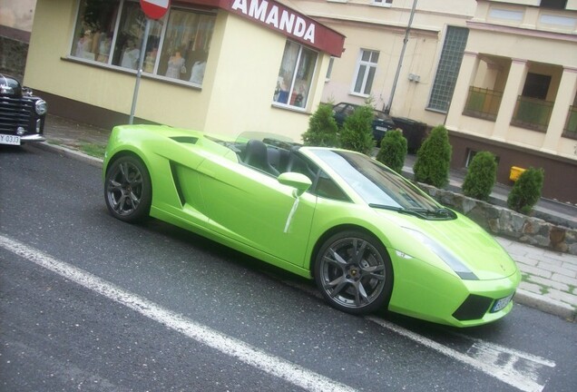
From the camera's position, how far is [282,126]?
47.4ft

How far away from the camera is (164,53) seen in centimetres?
1276

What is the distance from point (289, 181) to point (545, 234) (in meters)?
5.80

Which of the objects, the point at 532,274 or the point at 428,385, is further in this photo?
the point at 532,274

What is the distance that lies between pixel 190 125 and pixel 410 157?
390 inches

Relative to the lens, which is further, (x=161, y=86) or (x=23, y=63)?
(x=23, y=63)

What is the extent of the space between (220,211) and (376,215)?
60.2 inches

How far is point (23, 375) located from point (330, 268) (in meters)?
2.59

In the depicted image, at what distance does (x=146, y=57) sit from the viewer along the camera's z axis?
42.3 ft

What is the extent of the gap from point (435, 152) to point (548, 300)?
174 inches

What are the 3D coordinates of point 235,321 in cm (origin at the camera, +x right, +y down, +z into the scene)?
(-39, 92, 418)

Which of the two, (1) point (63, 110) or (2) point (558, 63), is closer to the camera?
(1) point (63, 110)

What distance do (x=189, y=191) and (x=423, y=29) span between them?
73.3ft

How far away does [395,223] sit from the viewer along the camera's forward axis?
4.63 metres

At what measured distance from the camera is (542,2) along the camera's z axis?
20031mm

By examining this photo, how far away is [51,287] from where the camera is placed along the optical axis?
13.6 ft

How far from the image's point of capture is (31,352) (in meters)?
3.22

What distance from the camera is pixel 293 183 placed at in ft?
16.0

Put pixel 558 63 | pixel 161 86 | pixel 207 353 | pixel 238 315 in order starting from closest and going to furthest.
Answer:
pixel 207 353, pixel 238 315, pixel 161 86, pixel 558 63

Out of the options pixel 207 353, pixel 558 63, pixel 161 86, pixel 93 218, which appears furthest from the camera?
pixel 558 63

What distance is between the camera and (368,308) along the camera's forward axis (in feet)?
15.2

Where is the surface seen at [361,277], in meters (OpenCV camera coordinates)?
(0.60, 0.66, 4.68)

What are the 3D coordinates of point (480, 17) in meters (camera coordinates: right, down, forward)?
(6.38, -5.93, 19.03)
